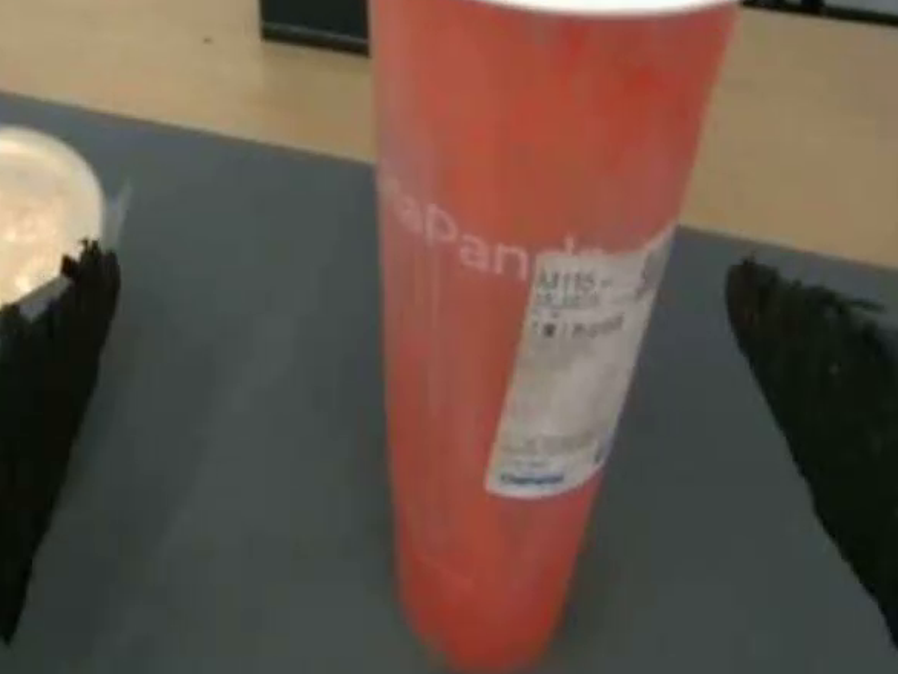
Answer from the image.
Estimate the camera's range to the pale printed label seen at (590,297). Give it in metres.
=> 0.156
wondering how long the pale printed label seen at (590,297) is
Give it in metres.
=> 0.057
